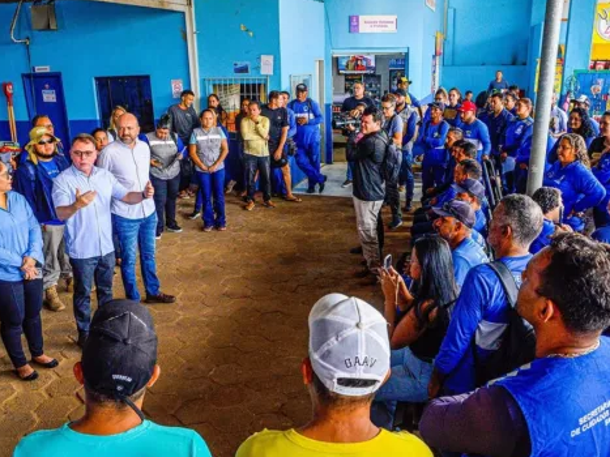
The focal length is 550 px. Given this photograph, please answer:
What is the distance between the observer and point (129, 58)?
10384 mm

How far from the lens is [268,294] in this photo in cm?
609

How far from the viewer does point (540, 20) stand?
59.3 ft

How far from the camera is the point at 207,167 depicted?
26.0 feet

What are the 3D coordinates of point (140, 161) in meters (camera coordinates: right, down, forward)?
(-1.61, -0.66, 5.36)

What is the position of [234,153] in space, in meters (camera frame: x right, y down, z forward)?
(-1.34, -1.42, 10.36)

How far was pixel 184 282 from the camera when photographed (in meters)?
6.47

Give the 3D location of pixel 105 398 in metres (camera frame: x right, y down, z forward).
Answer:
(-0.62, 0.53, 1.68)

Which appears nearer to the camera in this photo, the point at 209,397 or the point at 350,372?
the point at 350,372

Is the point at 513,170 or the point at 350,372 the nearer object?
the point at 350,372

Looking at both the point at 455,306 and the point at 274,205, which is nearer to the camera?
the point at 455,306

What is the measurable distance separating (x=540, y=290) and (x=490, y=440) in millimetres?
534

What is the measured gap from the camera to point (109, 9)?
1025cm

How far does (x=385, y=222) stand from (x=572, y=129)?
10.1ft

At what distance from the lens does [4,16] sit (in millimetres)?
10814

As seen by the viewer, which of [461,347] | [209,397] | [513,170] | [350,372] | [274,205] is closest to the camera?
[350,372]

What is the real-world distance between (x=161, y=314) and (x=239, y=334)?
0.99 m

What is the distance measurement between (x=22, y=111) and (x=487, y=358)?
1128 centimetres

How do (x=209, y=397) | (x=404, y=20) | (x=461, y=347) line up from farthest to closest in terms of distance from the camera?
(x=404, y=20) > (x=209, y=397) > (x=461, y=347)

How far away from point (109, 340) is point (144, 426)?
29cm

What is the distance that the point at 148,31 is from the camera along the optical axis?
33.2 feet

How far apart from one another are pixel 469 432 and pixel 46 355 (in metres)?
4.18

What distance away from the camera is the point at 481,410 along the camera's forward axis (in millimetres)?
1737
